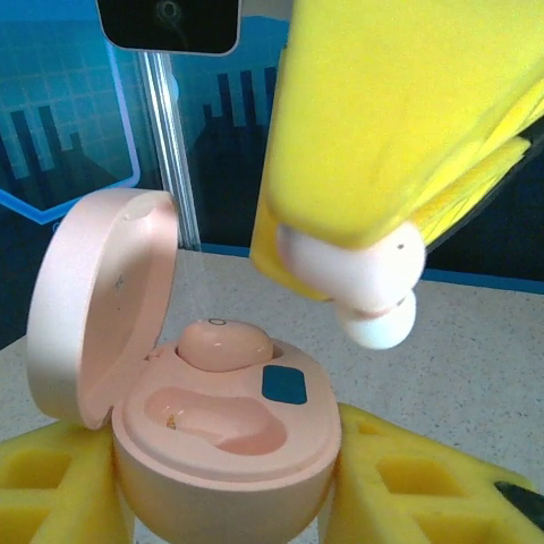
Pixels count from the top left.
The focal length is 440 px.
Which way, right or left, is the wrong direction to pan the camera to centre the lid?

right

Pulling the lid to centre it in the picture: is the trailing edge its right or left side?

left

